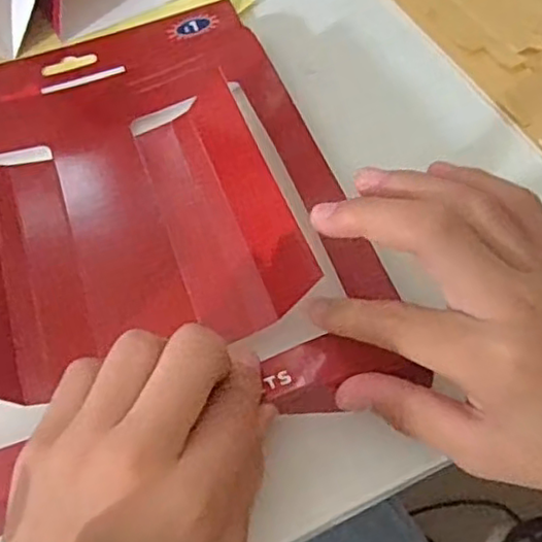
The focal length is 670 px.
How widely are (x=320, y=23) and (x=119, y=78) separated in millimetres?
116

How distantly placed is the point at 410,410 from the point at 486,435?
0.99 inches

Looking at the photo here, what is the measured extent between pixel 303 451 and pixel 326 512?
22mm

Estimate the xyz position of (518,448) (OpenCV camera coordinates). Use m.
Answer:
(0.079, 0.057, 0.217)

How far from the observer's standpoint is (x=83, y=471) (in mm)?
185

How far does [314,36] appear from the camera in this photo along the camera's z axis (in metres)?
0.362

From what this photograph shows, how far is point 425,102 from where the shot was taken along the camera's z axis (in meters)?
0.334

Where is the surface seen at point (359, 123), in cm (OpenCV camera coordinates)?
(4.4, -7.4, 33.0)

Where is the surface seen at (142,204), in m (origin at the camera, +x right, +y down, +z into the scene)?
(-0.058, -0.030, 0.297)

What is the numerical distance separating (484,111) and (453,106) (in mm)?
15

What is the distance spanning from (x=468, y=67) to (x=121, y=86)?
7.08 inches

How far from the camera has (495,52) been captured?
0.346m

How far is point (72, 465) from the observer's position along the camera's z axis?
0.612 feet

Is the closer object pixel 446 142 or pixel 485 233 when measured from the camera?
pixel 485 233

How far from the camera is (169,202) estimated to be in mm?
295

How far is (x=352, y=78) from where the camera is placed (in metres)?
0.345

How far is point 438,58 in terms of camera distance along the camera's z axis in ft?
1.134

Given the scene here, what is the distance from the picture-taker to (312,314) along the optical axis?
25.2 cm

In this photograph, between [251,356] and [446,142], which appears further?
[446,142]

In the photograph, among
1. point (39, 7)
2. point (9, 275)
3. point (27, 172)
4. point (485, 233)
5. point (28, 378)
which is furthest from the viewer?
point (39, 7)

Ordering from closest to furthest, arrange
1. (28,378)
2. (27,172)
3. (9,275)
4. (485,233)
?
(485,233), (28,378), (9,275), (27,172)

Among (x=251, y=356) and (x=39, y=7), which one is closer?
(x=251, y=356)

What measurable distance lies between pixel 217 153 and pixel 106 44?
11.8cm
